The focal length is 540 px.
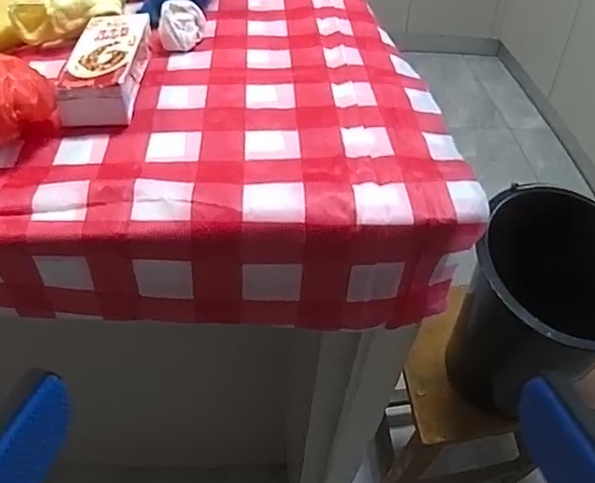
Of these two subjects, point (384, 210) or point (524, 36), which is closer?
point (384, 210)

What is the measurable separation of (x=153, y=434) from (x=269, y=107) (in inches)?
28.16

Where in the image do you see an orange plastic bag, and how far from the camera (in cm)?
(1, 100), 29.6 cm

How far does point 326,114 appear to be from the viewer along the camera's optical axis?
36.5 cm

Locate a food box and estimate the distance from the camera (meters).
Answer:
(104, 57), 0.355 meters

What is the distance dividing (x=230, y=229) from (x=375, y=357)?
0.190 metres

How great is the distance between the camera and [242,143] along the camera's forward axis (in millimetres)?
343

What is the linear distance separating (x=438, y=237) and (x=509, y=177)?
4.911 ft

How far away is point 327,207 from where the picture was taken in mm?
303

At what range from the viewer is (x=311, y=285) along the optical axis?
32.1cm

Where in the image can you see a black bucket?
(561, 289)

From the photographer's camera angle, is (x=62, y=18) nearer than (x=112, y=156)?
No

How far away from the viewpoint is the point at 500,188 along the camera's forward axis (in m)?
1.625

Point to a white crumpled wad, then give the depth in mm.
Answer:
(182,25), 411 mm

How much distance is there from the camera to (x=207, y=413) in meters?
0.830

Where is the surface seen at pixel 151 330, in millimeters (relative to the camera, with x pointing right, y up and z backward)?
(-177, -109, -633)

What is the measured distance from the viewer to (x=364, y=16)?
1.575ft

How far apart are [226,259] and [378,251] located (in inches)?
3.45

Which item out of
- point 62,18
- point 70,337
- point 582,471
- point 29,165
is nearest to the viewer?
point 582,471

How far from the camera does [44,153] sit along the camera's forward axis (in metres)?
0.331

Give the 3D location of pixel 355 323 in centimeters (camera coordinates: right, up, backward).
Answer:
(3.8, -5.3, -34.7)

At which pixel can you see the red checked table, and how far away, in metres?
(270, 148), 0.341 metres
